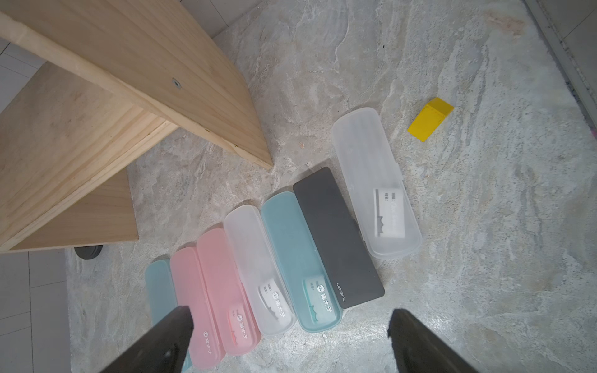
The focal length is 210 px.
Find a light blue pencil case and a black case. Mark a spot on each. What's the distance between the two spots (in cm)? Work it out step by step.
Light blue pencil case: pixel (318, 311), depth ≈ 33.7 cm
Black case: pixel (349, 266), depth ≈ 31.8 cm
Gap across the image ≈ 8.6 cm
Depth gap = 33.7 - 31.8 = 1.9 cm
Total distance = sqrt(gap across the image^2 + depth gap^2) = sqrt(8.6^2 + 1.9^2) = 8.8 cm
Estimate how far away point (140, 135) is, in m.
0.212
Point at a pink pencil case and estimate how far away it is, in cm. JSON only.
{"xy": [233, 314], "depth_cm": 40.6}
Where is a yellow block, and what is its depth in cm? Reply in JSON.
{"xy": [436, 110], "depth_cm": 28.4}
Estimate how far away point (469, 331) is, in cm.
27.6
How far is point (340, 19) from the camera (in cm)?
37.1
